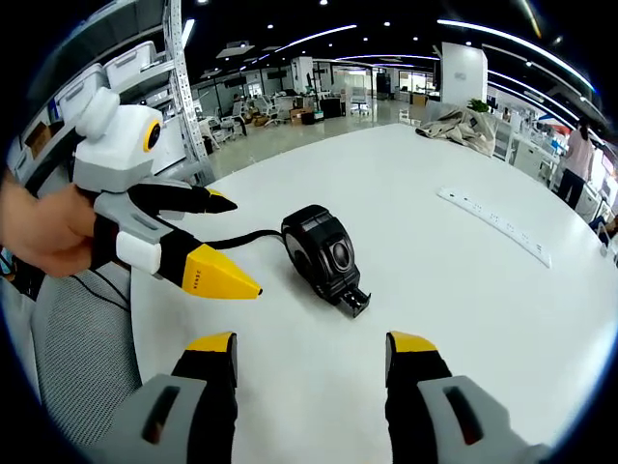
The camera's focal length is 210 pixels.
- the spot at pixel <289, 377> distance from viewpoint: 0.158 m.
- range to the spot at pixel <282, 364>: 0.167 m.
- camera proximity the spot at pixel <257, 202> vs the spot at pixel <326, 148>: The spot at pixel <257, 202>.
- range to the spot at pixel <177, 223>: 0.374 m.
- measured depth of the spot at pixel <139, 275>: 0.270 m.
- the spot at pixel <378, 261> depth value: 0.248 m.
